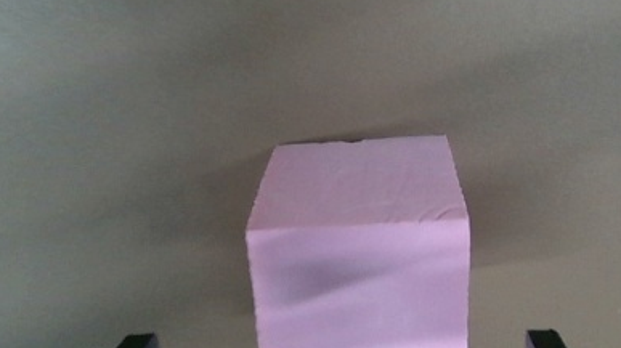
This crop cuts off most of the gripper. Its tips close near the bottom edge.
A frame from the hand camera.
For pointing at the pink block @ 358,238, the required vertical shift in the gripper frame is up.
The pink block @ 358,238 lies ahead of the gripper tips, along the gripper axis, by 0.005 metres.
